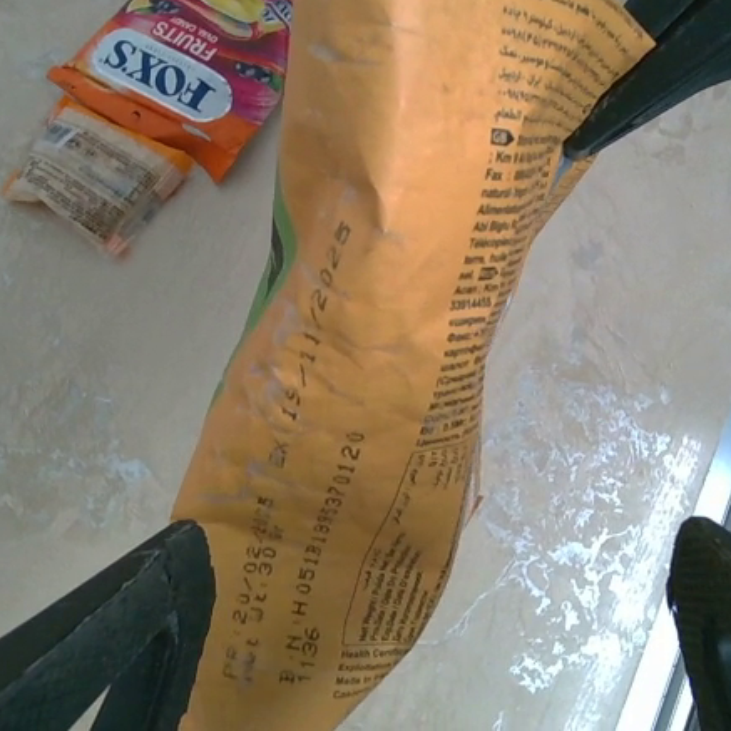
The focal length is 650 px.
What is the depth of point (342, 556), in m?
0.107
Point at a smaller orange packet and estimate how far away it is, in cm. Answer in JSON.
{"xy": [92, 179], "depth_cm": 39.0}
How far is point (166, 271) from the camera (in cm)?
40.0
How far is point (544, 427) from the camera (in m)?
0.393
